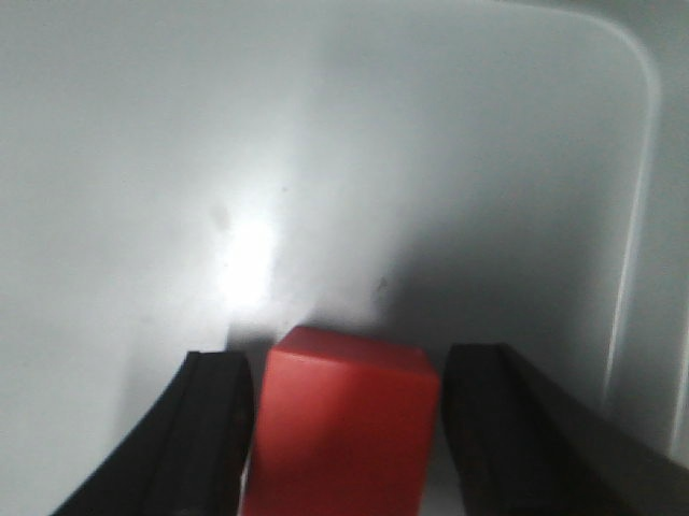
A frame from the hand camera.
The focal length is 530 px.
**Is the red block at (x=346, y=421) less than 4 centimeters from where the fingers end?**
Yes.

